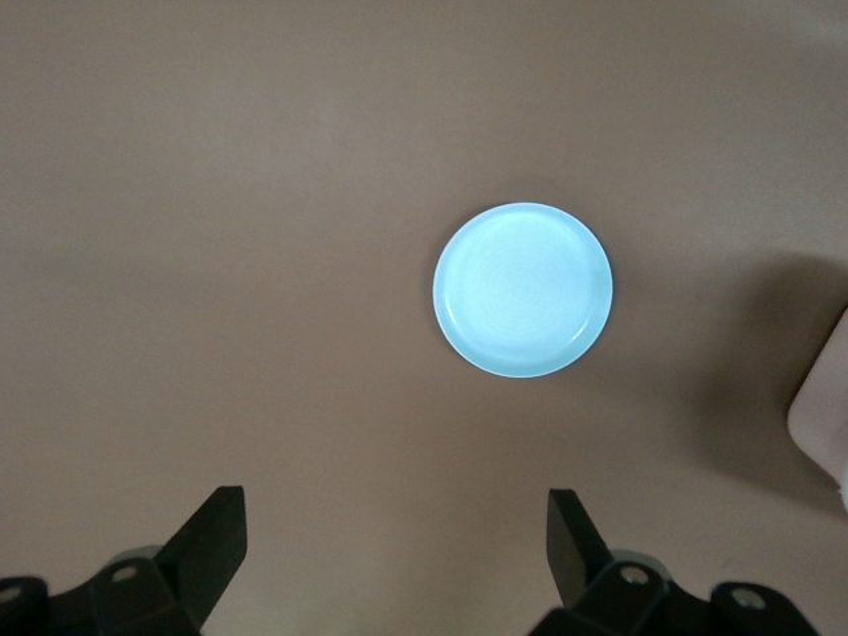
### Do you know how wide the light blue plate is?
186 mm.

